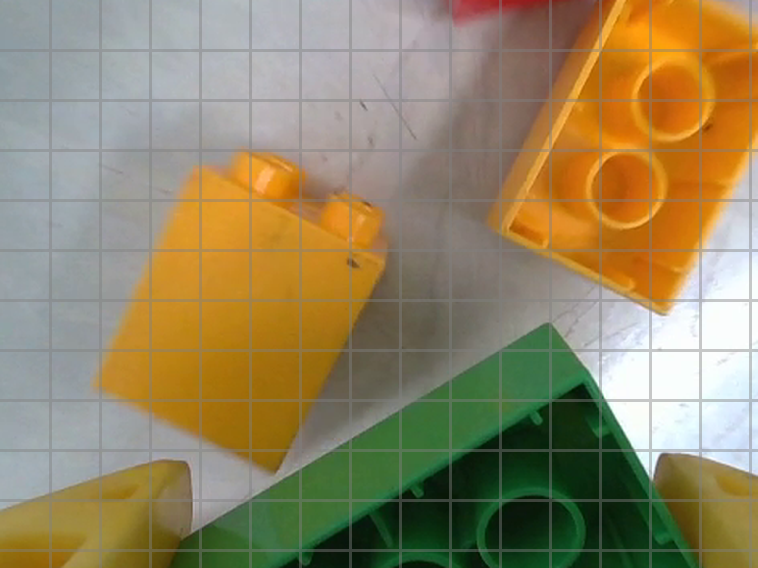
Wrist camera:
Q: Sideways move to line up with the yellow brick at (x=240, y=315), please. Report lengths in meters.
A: 0.027 left
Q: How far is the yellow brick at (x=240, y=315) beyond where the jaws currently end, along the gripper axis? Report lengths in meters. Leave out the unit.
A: 0.014
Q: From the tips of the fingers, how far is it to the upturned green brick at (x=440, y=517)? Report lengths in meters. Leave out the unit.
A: 0.011
